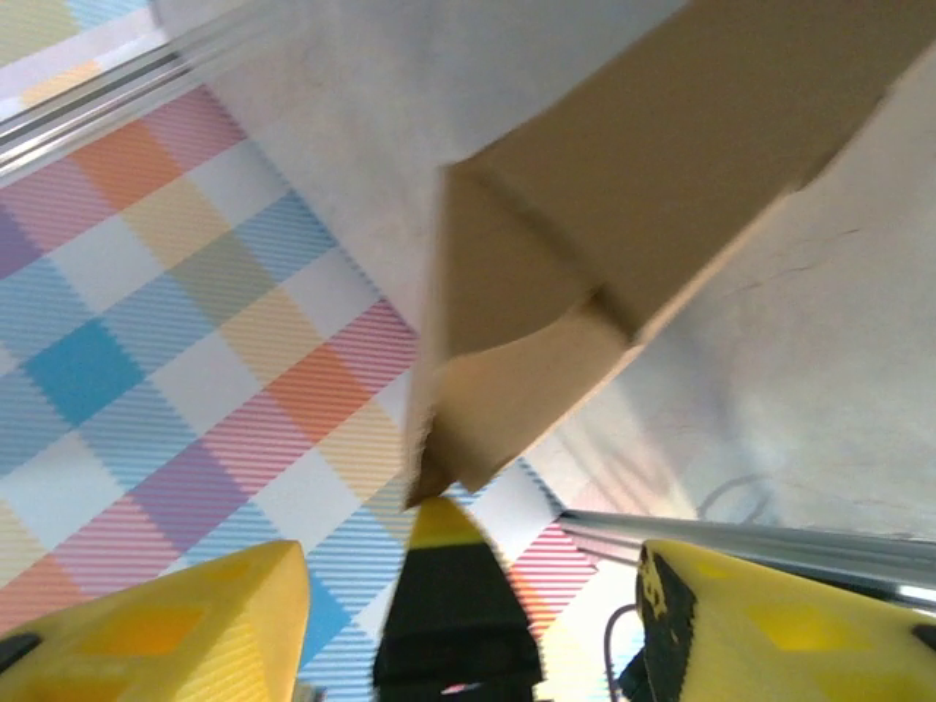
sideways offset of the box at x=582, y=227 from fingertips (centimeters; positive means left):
-1.9
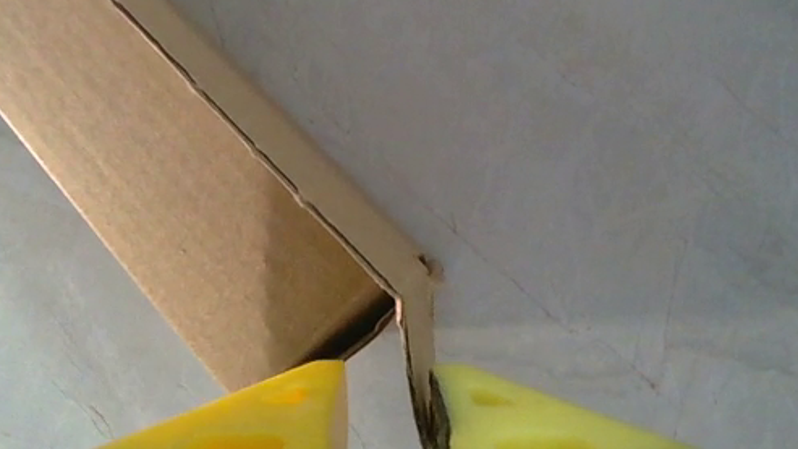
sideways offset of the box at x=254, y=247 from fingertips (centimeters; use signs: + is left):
2.5
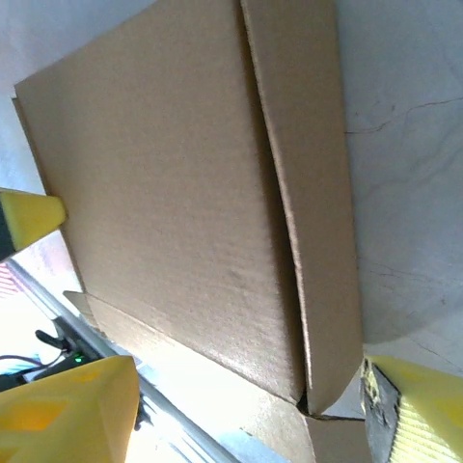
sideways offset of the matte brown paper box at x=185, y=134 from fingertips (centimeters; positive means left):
2.1
